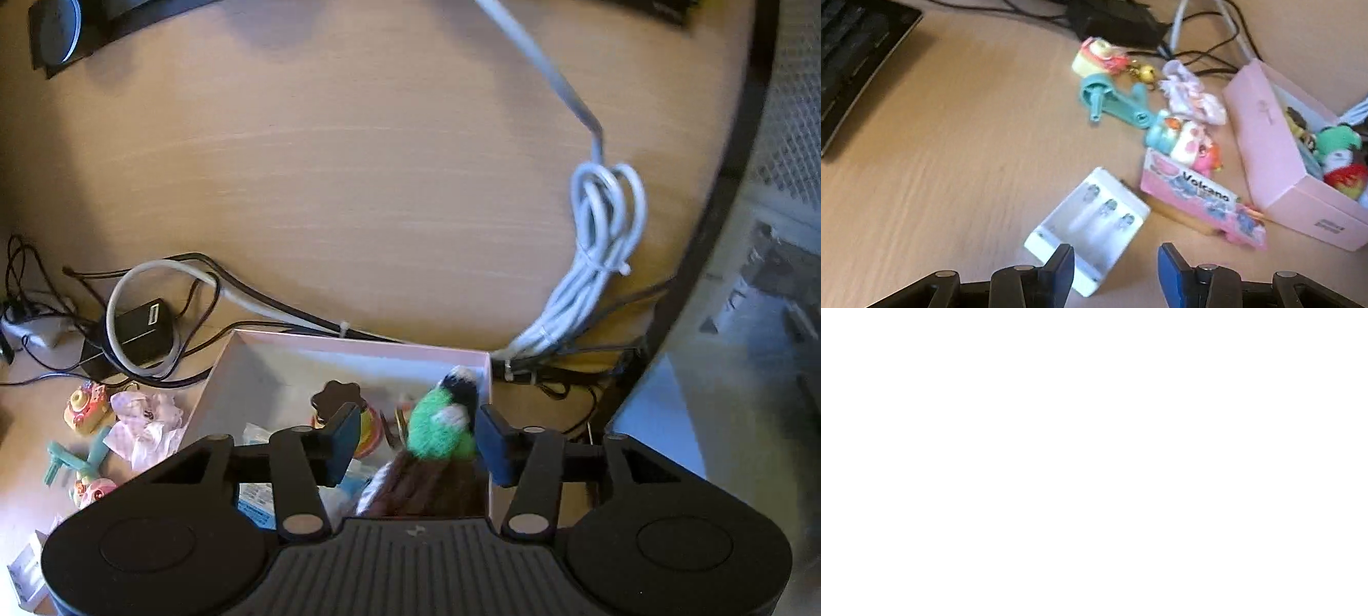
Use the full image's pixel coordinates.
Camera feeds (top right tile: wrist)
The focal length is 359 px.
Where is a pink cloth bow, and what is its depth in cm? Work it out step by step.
Location: (1193, 93)
Edge pixels: (1162, 72), (1215, 125)
Size in pixels = sqrt((1215 - 1162)**2 + (125 - 72)**2) = 75 px
Physical size ~ 7.4 cm
Distance = focal length * physical size / size in pixels = 359 * 7.4 / 75 = 35.4 cm
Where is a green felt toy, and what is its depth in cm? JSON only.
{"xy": [1337, 141], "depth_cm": 38.7}
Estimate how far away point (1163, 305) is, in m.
0.212
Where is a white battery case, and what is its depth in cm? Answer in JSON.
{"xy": [1088, 227], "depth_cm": 20.9}
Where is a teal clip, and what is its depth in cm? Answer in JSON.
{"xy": [1114, 100], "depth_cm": 29.9}
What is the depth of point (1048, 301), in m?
0.096
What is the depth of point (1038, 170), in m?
0.234
